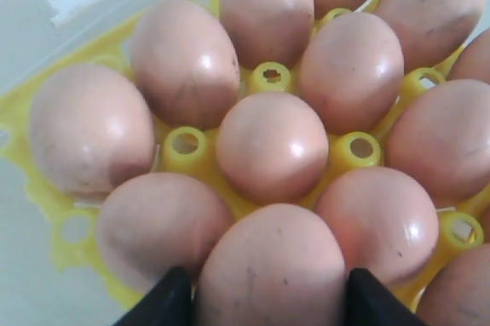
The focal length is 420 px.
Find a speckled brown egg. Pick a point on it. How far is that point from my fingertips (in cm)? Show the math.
Where the fingertips would meet: at (269, 297), depth ≈ 12.0 cm
Speckled brown egg: at (269, 306), depth ≈ 9.8 cm
Forward = object depth - fingertip depth = 9.8 - 12.0 = -2.2 cm
Right of the fingertips ≈ 0.0 cm
Down from the fingertips ≈ -0.4 cm
Distance = √(forward² + right² + down²) = √((-2.2)² + 0.0² + (-0.4)²) = 2.2 cm
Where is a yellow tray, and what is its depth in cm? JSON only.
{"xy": [60, 230], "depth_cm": 14.8}
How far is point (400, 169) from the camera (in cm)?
16.5
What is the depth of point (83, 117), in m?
0.14
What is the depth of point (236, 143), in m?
0.14
